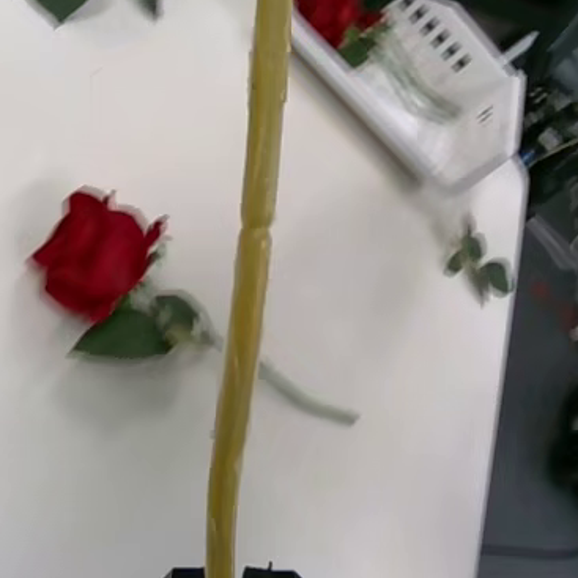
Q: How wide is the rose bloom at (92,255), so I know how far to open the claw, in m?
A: about 0.06m
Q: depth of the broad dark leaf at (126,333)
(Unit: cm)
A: about 40cm
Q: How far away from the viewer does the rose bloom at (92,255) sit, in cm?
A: about 38cm
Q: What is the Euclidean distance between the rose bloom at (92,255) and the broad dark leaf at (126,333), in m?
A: about 0.06m
